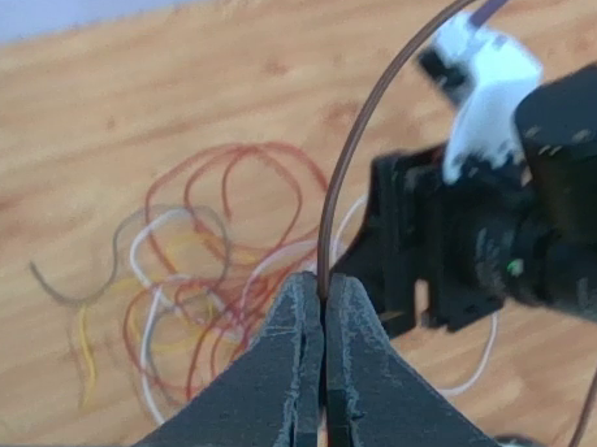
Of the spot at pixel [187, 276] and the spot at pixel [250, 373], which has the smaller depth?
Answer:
spot at pixel [250, 373]
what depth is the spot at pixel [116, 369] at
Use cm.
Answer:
57.4
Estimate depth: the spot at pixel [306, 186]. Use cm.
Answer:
67.0
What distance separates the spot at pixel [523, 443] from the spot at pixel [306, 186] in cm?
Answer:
25.2
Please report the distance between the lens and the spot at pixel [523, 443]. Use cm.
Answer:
60.5
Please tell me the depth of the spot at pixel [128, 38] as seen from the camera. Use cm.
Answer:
69.6
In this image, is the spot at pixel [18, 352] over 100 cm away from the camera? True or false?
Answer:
false
